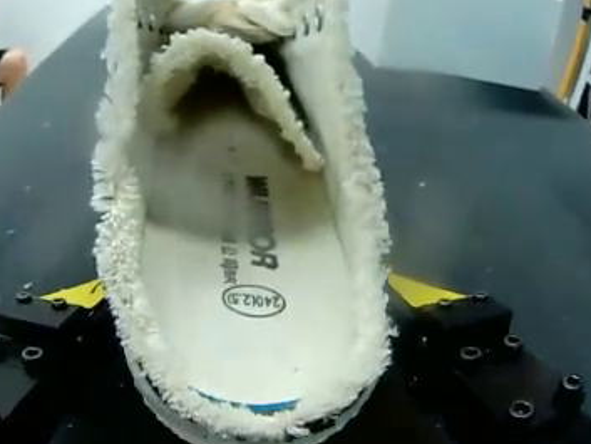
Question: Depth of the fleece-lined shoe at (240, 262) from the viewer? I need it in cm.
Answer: 10.5 cm

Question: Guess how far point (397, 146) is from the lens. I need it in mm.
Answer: 226 mm

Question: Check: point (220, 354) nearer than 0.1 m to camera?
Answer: yes

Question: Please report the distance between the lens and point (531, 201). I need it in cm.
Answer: 20.1 cm

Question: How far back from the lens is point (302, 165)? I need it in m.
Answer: 0.131 m

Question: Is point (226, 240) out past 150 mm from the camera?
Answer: no

